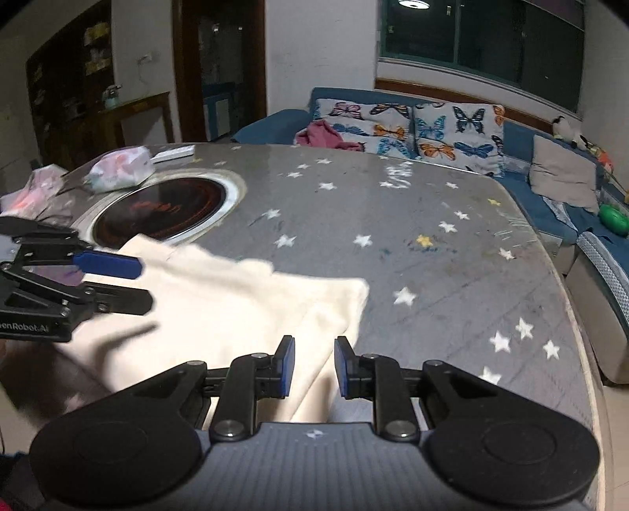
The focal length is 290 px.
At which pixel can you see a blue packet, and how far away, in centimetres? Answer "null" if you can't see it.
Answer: null
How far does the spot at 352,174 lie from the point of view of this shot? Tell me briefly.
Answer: About 49.6 centimeters.
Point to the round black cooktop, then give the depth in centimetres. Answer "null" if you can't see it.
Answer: 161,206, 41.6 centimeters
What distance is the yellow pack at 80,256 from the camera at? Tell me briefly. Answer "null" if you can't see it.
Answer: null
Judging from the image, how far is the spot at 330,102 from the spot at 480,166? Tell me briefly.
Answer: Around 103.2 centimeters.
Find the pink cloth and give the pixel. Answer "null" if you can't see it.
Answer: 322,133
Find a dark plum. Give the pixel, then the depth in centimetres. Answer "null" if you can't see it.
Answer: null
